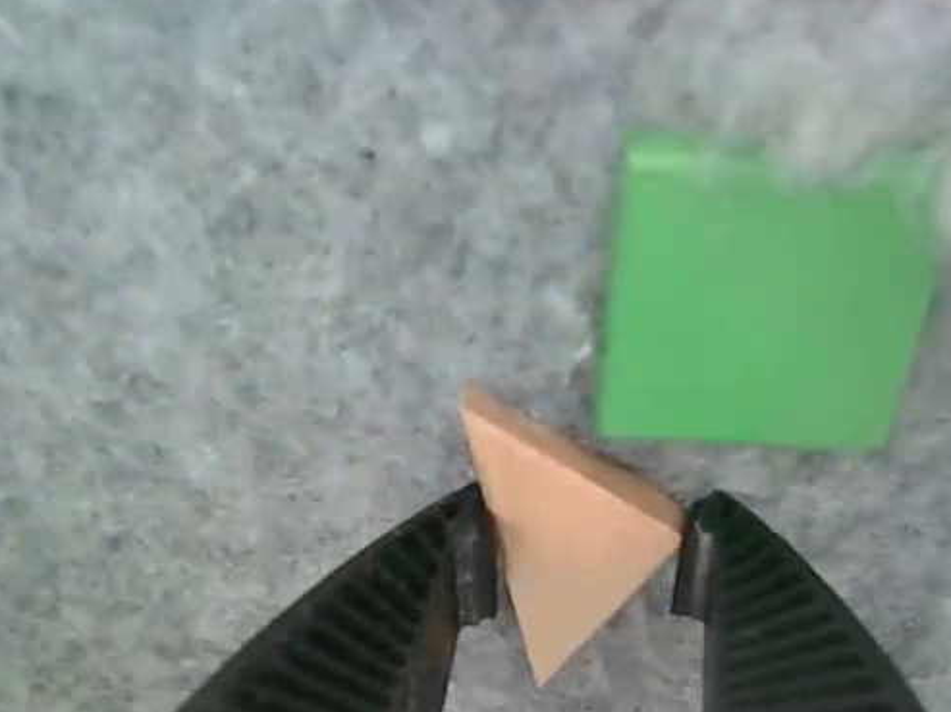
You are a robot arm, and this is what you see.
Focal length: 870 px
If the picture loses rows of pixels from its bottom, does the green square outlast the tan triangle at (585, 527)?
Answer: yes
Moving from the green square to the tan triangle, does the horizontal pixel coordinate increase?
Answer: no
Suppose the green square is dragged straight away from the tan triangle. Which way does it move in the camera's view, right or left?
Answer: right
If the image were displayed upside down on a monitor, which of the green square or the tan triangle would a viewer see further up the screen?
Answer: the tan triangle
